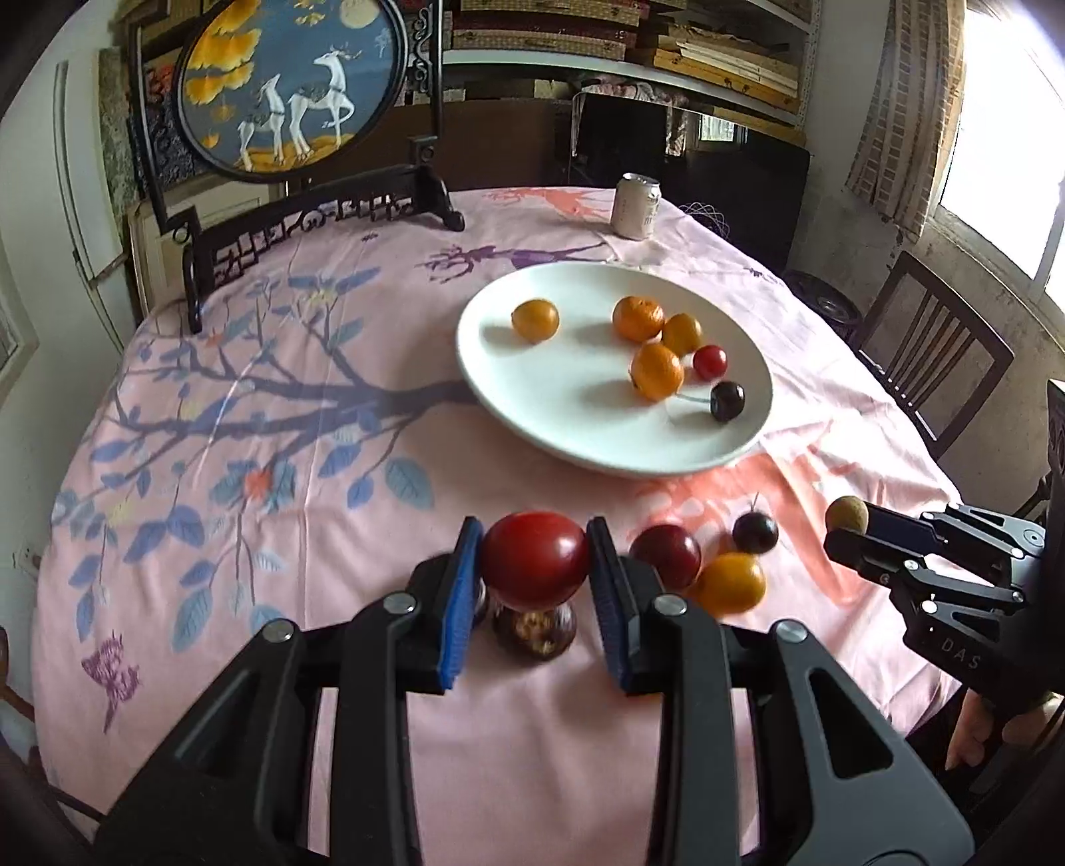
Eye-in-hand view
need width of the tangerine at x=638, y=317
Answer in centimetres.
4.3
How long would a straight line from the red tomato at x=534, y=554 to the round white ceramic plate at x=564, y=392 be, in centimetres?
20.4
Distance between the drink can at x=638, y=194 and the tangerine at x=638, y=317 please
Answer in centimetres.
28.1
